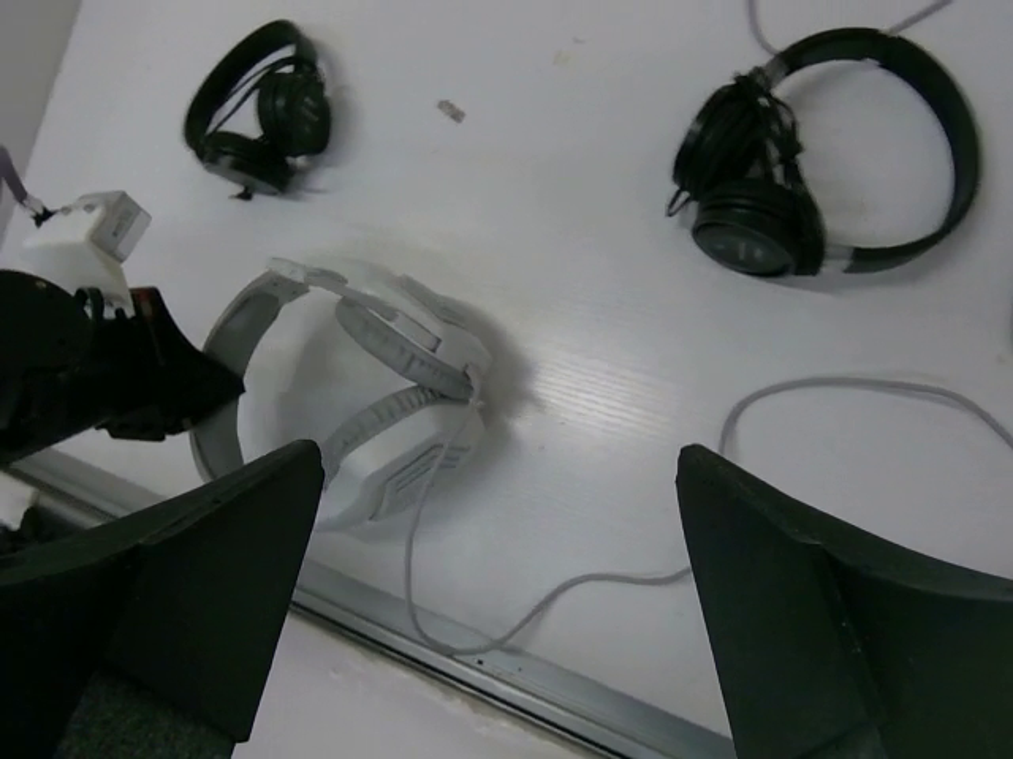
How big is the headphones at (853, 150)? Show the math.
Real span ≈ 17.1 cm
Edge pixels: (676, 157), (978, 146)
Apparent span = √((978 - 676)² + (157 - 146)²) = 302 px
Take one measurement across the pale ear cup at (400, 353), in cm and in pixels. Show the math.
Real span ≈ 10.3 cm
Edge pixels: (335, 309), (468, 399)
Apparent span = √((468 - 335)² + (399 - 309)²) = 161 px
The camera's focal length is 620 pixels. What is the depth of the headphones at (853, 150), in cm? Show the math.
Distance from the camera = focal length × real span / apparent span = 620 × 17.1 / 302 = 35.1 cm
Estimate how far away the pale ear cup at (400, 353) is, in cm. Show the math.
Distance from the camera = focal length × real span / apparent span = 620 × 10.3 / 161 = 39.7 cm
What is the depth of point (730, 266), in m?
0.404
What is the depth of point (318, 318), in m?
0.529
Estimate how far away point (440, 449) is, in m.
0.396
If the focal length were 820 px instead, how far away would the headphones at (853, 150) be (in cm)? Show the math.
Distance from the camera = focal length × real span / apparent span = 820 × 17.1 / 302 = 46.4 cm
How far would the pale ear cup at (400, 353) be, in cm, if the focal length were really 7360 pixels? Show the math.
Distance from the camera = focal length × real span / apparent span = 7360 × 10.3 / 161 = 470.9 cm
